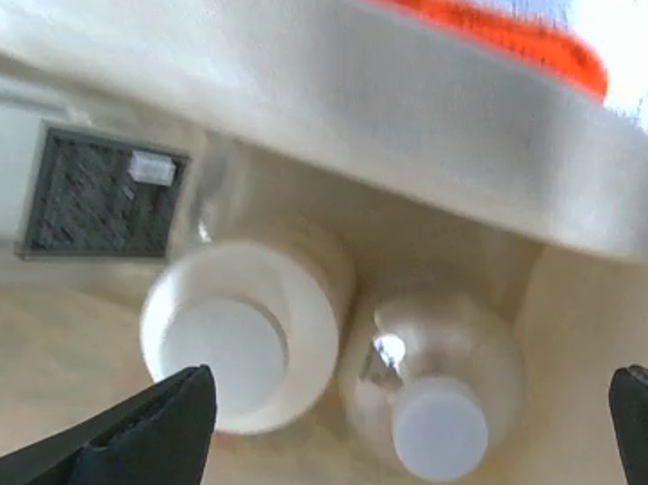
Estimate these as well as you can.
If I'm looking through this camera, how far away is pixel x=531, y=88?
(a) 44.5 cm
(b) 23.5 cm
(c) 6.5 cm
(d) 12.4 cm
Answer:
d
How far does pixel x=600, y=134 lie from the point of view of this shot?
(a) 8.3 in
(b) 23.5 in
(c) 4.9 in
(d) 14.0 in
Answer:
c
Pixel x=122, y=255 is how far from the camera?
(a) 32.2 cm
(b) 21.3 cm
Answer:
a
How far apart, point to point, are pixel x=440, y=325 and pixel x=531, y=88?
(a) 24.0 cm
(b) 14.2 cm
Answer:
b
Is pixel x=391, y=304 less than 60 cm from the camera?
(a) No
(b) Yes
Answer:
b
